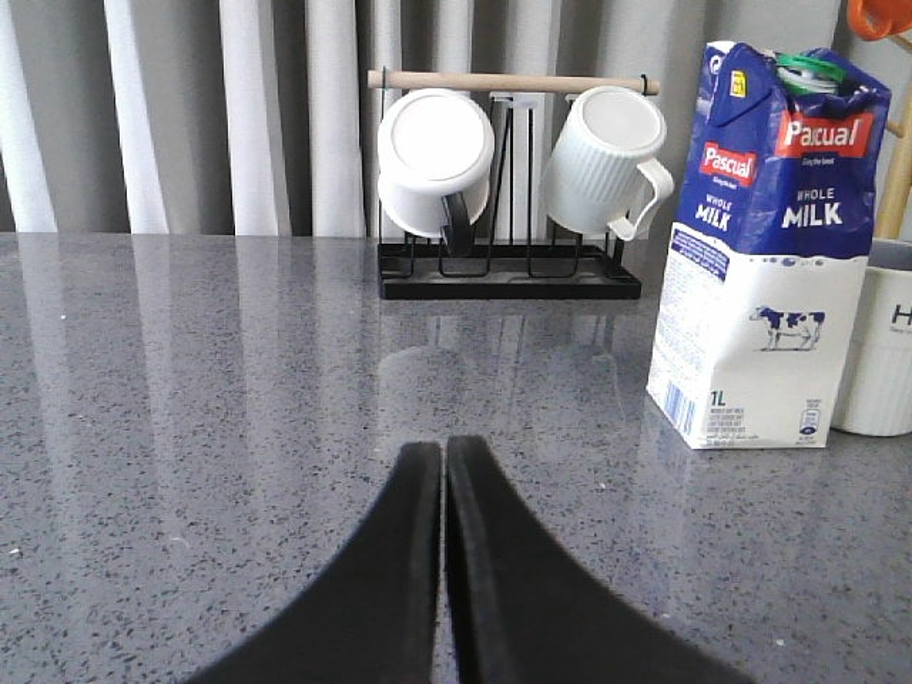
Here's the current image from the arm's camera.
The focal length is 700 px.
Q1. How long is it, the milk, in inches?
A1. Somewhere around 7.7 inches.

